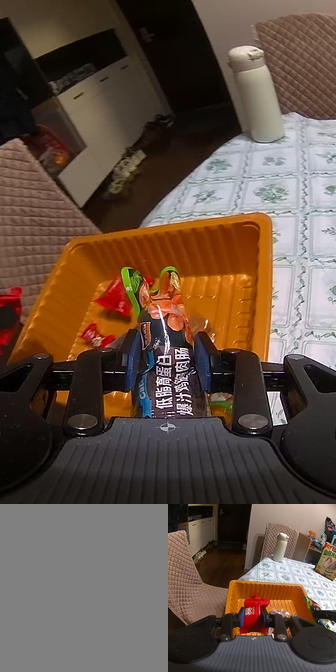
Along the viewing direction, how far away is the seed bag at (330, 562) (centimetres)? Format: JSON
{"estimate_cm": 47.6}

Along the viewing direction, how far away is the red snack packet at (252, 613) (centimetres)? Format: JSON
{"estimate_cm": 13.8}

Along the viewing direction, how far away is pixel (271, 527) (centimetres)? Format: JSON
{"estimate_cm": 98.4}

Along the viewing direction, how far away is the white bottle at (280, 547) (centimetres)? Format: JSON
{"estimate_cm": 53.0}

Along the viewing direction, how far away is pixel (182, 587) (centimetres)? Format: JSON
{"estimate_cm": 57.3}

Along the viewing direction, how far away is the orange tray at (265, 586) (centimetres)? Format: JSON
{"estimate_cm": 32.6}

